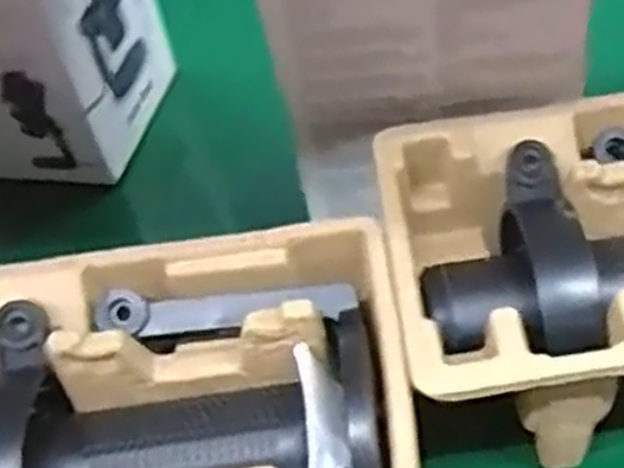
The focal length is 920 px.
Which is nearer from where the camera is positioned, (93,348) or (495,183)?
(93,348)

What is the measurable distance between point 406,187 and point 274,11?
104 millimetres

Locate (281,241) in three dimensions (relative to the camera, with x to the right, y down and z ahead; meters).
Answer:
(-0.013, 0.003, 0.406)

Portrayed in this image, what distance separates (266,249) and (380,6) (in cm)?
11.8

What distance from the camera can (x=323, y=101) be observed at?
45.6cm

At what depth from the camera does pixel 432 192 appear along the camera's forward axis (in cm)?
45.0

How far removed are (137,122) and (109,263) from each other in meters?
0.21

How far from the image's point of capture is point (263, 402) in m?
0.40

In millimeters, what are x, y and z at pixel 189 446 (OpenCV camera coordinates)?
(-49, 86, 388)

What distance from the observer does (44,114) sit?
0.56 m

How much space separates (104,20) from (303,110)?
6.48 inches

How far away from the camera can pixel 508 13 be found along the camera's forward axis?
0.41m

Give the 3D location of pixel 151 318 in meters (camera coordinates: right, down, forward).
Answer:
(-0.068, 0.035, 0.405)

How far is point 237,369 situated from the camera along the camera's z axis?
0.40 m

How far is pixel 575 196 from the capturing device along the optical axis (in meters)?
0.41

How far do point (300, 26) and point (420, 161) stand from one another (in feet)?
0.28

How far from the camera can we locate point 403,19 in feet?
1.33

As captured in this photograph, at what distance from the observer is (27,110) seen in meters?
0.55

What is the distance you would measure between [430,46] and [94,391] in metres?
0.21
